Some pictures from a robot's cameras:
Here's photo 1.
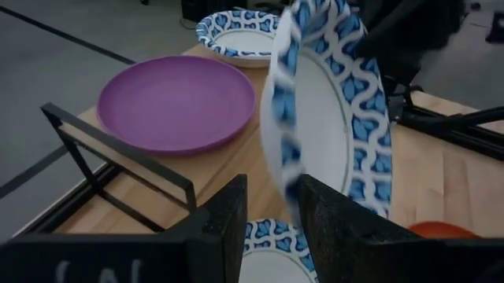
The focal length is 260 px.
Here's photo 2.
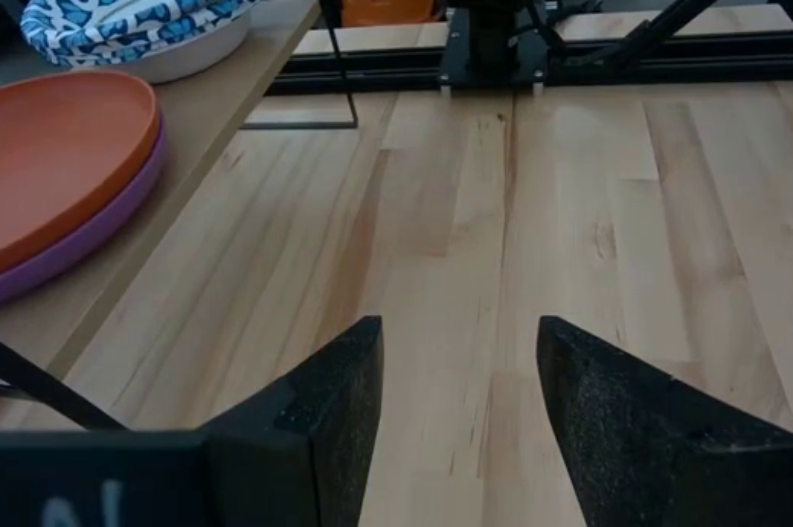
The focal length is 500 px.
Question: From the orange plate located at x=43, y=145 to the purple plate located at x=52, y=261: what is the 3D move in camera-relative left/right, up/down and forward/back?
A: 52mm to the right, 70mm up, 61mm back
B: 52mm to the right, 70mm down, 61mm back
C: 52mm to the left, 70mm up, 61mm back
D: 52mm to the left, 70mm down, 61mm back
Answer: B

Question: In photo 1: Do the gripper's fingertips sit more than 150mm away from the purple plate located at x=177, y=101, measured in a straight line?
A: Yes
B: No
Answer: A

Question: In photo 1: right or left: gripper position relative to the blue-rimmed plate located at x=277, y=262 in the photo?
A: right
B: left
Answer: B

